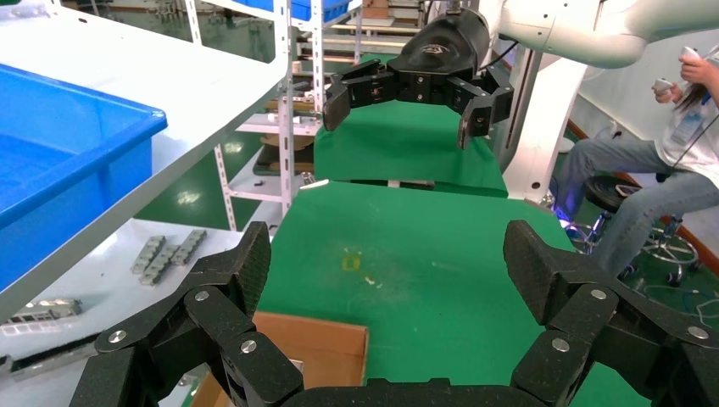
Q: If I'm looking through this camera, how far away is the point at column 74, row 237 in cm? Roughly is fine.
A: roughly 27 cm
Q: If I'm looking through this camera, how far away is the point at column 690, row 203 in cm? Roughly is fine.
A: roughly 146 cm
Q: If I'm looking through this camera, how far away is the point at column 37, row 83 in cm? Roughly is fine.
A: roughly 35 cm
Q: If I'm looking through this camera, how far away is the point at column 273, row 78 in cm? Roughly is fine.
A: roughly 64 cm
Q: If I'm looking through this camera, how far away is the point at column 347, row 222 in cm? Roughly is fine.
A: roughly 78 cm
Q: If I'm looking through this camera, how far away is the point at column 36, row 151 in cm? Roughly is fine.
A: roughly 37 cm
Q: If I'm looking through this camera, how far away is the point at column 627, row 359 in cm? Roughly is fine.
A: roughly 10 cm
